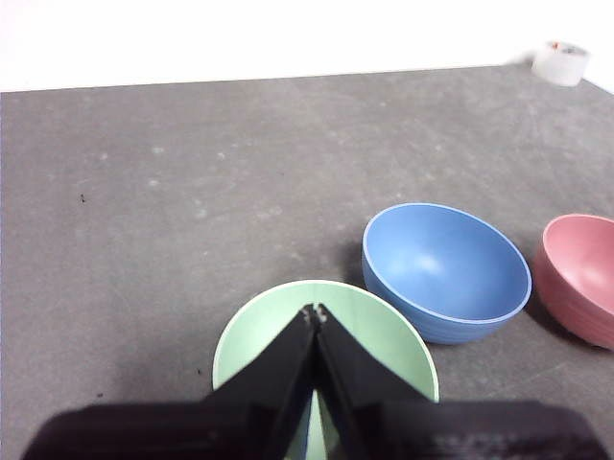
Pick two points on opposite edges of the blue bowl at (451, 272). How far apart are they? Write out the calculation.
Real size: about 15.1 cm
Edge pixels: (380, 213), (504, 322)
Size in pixels = sqrt((504 - 380)^2 + (322 - 213)^2) = 165 px
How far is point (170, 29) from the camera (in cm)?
69.0
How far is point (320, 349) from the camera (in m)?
0.104
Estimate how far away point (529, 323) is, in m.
0.443
